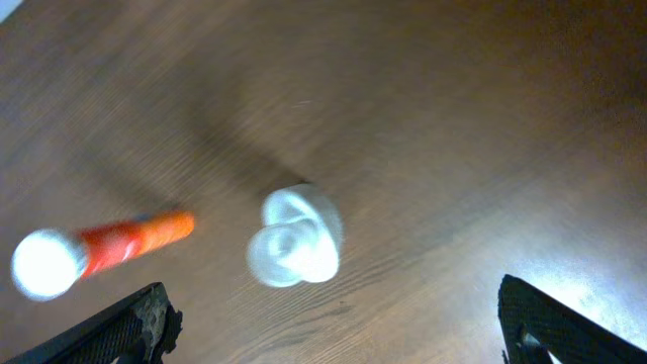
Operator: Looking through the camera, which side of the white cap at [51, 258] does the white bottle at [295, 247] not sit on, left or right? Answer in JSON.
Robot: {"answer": "left"}
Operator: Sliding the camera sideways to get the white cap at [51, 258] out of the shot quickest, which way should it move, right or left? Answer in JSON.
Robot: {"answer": "right"}
